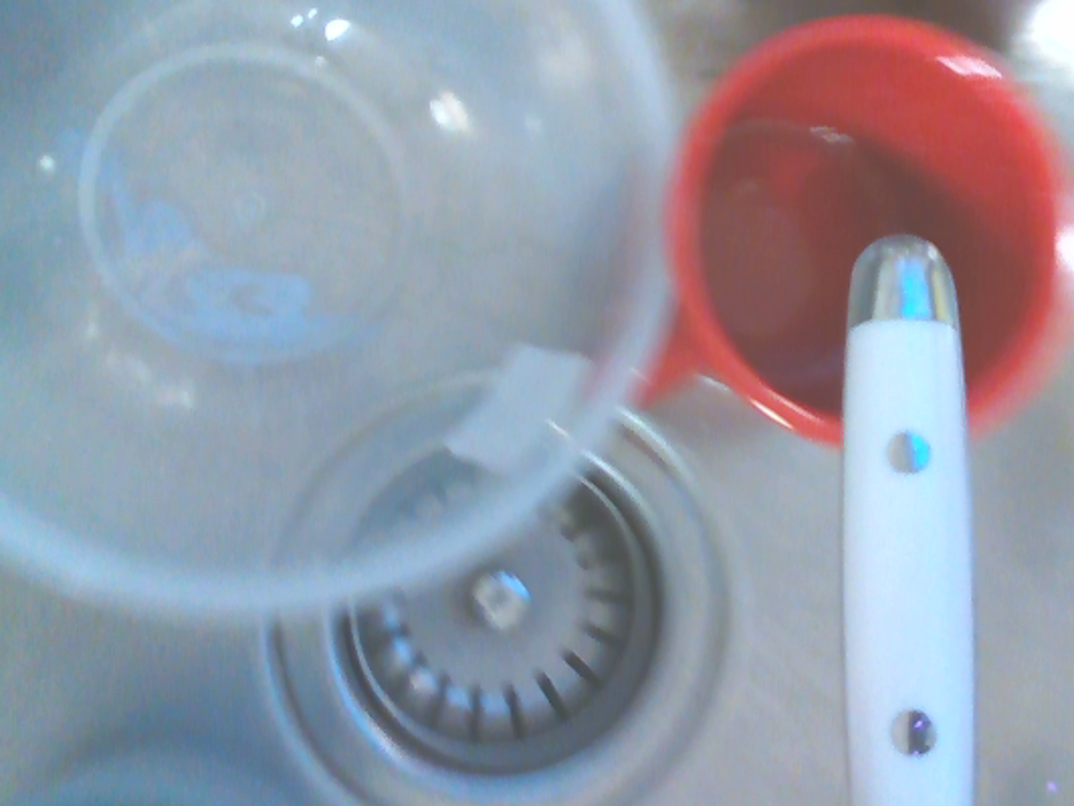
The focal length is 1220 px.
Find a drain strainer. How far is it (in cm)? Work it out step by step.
Location: (493, 611)
Opposite edges: (386, 729), (650, 572)
Span in the image = √((650 − 386)² + (729 − 572)²) = 307 px
Actual span ≈ 7.7 cm
Depth = focal length × actual span ÷ span in the image = 1220 × 7.7 ÷ 307 = 30.6 cm
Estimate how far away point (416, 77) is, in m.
0.289
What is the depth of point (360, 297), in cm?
29.7
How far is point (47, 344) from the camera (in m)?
0.275
